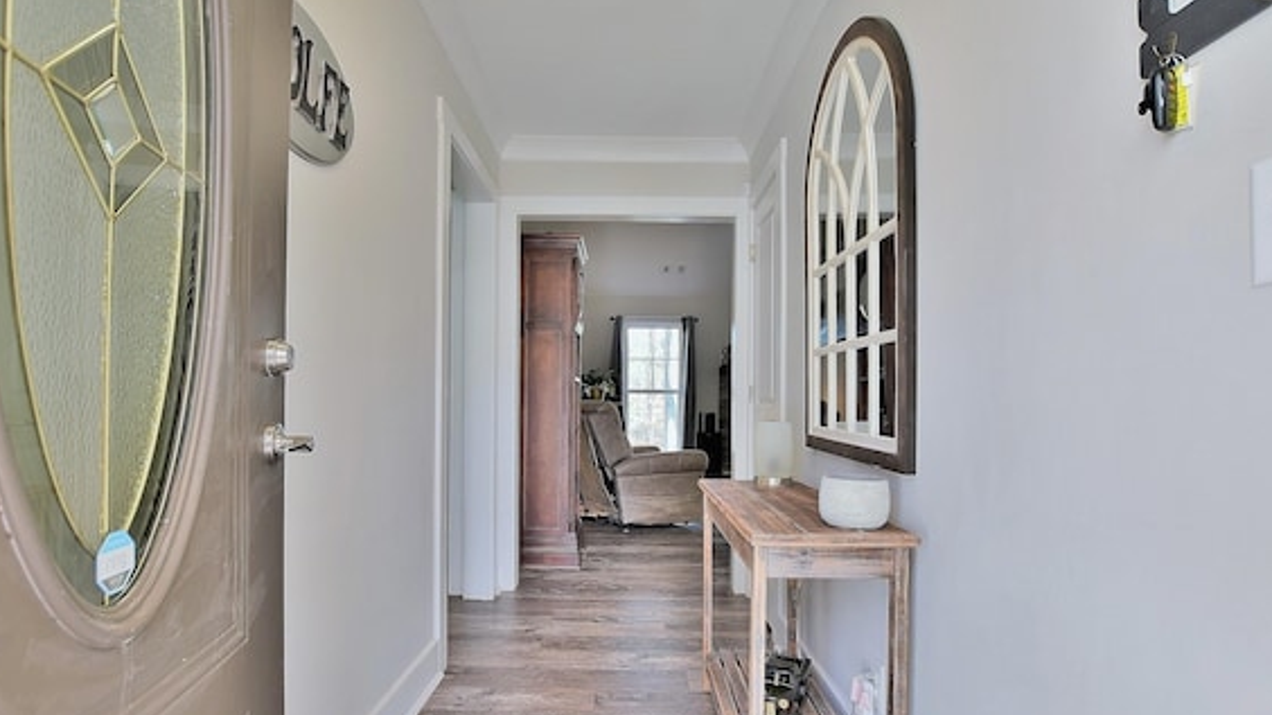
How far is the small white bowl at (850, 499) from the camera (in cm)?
161.2
